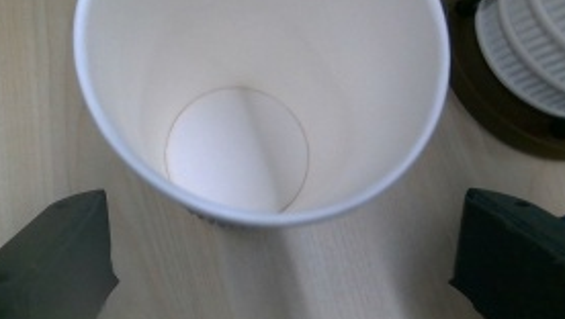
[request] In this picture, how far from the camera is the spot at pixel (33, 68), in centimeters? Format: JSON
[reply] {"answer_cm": 17.5}
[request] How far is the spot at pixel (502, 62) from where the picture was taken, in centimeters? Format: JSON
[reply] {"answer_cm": 19.0}
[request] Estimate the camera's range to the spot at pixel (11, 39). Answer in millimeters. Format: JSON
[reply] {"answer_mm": 177}
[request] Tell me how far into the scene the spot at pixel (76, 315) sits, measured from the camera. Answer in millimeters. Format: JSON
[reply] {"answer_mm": 74}
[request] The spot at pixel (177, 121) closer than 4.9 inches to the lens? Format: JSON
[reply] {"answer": false}
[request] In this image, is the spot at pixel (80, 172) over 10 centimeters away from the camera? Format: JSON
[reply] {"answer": true}
